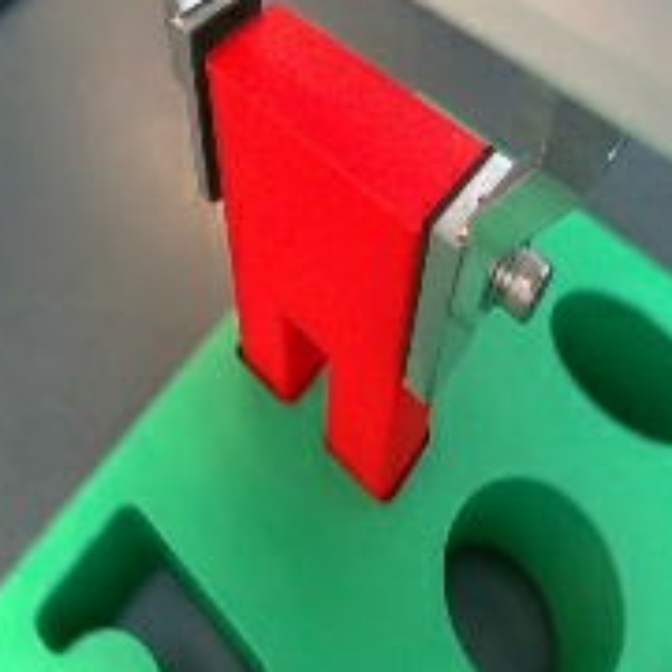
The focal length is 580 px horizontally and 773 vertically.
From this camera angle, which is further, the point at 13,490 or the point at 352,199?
the point at 13,490

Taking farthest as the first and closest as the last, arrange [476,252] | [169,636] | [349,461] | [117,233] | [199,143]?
[117,233], [169,636], [349,461], [199,143], [476,252]

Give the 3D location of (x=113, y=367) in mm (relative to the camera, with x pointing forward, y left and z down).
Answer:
(251, 98, 11)

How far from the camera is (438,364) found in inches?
5.26

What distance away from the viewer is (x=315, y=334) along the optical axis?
161 mm

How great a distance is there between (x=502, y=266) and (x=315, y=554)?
90mm

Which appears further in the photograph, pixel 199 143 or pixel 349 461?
pixel 349 461

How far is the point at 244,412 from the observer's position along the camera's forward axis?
0.191 metres

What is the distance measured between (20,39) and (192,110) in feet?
0.849

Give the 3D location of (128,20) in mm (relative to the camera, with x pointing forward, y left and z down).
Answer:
(350, 125, -143)

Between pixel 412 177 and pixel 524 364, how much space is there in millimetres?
103

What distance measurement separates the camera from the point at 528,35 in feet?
0.244

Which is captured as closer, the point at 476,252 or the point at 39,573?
the point at 476,252

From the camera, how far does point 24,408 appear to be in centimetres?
24.0

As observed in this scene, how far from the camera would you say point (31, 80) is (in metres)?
0.324

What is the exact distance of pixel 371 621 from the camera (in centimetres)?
16.6

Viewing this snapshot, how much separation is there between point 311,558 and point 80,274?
0.167m

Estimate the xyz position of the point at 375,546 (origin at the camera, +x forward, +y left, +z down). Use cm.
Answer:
(17.5, -1.2, 4.8)

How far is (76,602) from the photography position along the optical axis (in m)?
0.177

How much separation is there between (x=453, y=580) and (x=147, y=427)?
0.122m

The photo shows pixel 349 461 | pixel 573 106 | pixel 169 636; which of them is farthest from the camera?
pixel 169 636

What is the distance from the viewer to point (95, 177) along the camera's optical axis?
0.296 meters
